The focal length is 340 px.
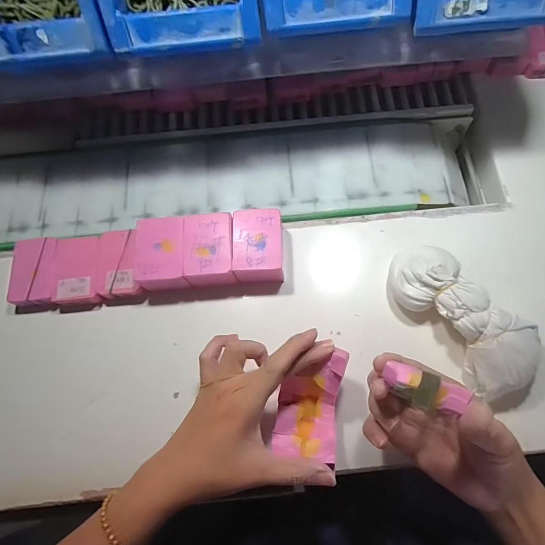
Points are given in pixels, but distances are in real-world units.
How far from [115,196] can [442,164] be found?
0.381 metres

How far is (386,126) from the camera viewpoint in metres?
0.421

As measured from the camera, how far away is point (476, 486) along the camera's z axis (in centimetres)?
23.2

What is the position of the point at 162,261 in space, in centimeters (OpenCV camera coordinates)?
(-10.7, -0.9, 35.6)

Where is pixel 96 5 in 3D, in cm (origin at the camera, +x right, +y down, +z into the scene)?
(-13.3, -20.3, 29.8)

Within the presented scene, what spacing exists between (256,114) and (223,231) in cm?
18.6

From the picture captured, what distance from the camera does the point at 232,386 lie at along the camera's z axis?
27.5 cm

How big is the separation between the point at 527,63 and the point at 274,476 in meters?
0.554

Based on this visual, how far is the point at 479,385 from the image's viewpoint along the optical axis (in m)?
0.289

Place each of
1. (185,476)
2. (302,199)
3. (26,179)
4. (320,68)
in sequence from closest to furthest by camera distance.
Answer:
(185,476), (320,68), (302,199), (26,179)

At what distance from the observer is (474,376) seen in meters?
0.293

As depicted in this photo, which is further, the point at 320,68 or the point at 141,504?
the point at 320,68

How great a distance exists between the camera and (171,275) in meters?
0.352

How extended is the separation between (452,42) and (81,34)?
0.317 metres

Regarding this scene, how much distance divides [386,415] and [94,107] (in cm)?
49.1

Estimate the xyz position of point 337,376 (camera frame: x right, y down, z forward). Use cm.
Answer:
(5.7, 9.1, 28.7)

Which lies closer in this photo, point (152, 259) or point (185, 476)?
point (185, 476)

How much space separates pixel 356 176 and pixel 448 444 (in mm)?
289

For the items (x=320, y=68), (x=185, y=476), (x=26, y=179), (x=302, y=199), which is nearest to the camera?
(x=185, y=476)

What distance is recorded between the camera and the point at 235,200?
0.404 meters

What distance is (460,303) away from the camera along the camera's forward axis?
29.6 cm

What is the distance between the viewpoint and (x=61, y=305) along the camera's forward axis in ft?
1.249

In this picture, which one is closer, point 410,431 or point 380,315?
point 410,431
